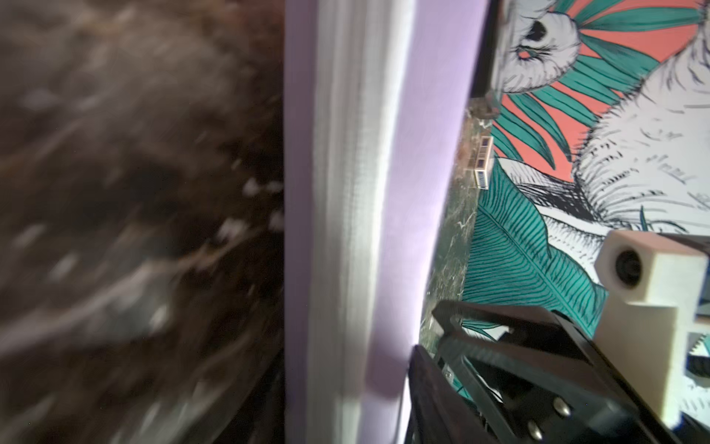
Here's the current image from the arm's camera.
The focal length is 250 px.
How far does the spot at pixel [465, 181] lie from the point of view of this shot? 15.1 in
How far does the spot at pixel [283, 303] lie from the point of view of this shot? 3.9 in
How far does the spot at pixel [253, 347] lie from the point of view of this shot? 3.5 in
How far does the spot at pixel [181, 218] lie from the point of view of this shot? 2.5 in
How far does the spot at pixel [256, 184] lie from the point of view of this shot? 3.2 in
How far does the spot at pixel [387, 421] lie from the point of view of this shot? 3.4 in
